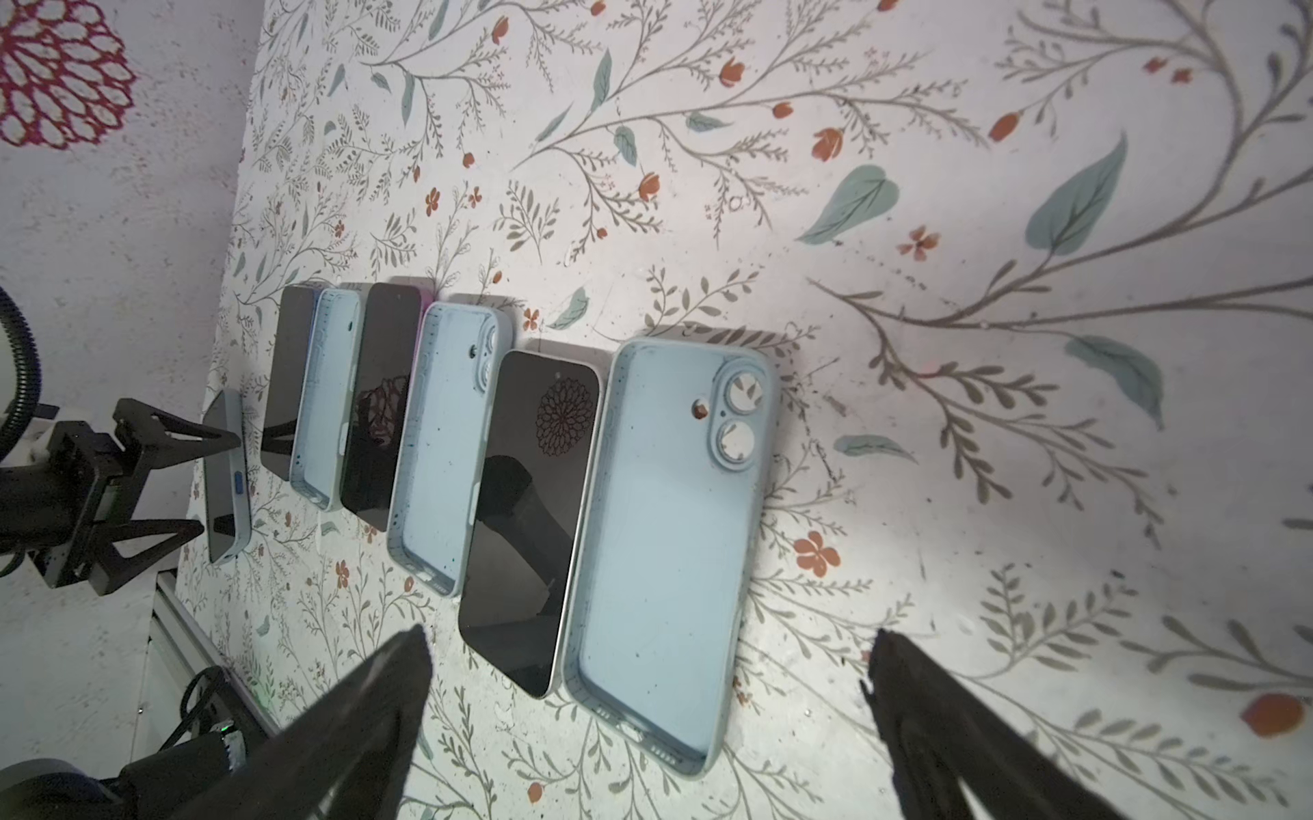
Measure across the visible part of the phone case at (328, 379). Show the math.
Actual size ≈ 15.6 cm
Opposite edges: (312, 503), (340, 288)
Apparent size = √((340 − 312)² + (503 − 288)²) = 217 px
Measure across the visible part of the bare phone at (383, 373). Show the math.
Actual size ≈ 14.4 cm
Opposite edges: (359, 516), (398, 285)
Apparent size = √((398 − 359)² + (516 − 285)²) = 234 px
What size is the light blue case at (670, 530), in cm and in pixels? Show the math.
Actual size ≈ 15.3 cm
Opposite edges: (635, 740), (701, 345)
Apparent size = √((701 − 635)² + (740 − 345)²) = 400 px
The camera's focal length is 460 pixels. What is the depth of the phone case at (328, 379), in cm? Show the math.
Distance from the camera = focal length × actual size ÷ apparent size = 460 × 15.6 ÷ 217 = 33.1 cm
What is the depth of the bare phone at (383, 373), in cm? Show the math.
Distance from the camera = focal length × actual size ÷ apparent size = 460 × 14.4 ÷ 234 = 28.3 cm
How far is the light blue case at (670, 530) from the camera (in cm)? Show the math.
Distance from the camera = focal length × actual size ÷ apparent size = 460 × 15.3 ÷ 400 = 17.6 cm
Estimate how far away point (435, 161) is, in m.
0.304
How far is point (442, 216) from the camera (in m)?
0.294
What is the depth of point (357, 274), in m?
0.348
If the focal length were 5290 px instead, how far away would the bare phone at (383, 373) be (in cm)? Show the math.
Distance from the camera = focal length × actual size ÷ apparent size = 5290 × 14.4 ÷ 234 = 325.5 cm
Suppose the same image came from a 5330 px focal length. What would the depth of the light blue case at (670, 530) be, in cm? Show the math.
Distance from the camera = focal length × actual size ÷ apparent size = 5330 × 15.3 ÷ 400 = 203.9 cm
